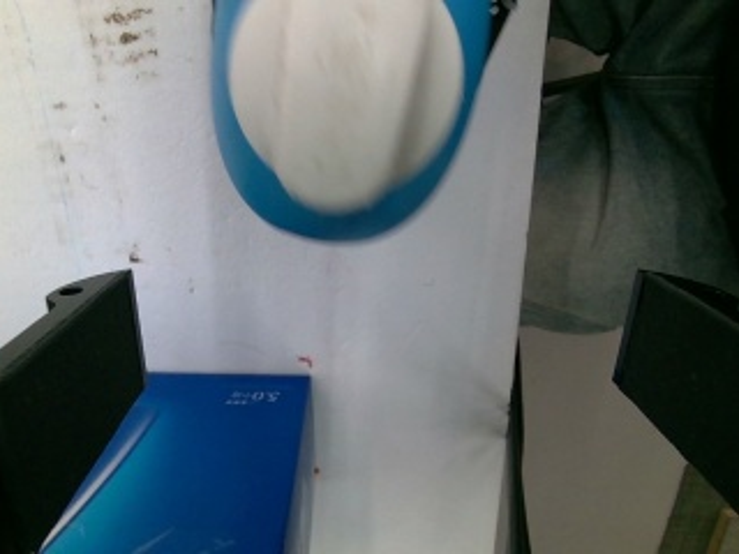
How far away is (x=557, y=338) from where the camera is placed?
1.06 meters

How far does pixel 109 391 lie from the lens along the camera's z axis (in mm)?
85

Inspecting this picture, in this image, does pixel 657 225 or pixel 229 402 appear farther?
pixel 657 225

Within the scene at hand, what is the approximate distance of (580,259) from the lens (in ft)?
1.34

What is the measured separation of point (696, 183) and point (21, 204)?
1.561ft

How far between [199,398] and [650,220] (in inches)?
14.01

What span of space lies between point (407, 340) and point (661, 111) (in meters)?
0.26

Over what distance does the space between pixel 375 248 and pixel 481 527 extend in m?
0.25

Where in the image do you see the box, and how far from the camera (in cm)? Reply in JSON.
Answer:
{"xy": [192, 460], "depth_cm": 26.8}

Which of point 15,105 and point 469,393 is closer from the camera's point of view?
point 15,105

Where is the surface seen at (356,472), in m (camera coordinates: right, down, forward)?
(-0.010, 0.151, 0.388)

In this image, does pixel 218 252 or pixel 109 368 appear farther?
pixel 218 252

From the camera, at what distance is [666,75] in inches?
15.31

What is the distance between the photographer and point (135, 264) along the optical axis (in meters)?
0.33

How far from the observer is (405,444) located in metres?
0.38

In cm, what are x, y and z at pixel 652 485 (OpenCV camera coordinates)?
(66.1, 49.1, 121.5)

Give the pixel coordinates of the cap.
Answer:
[342, 105]

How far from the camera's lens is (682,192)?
0.39 meters

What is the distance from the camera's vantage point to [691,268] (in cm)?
40.1
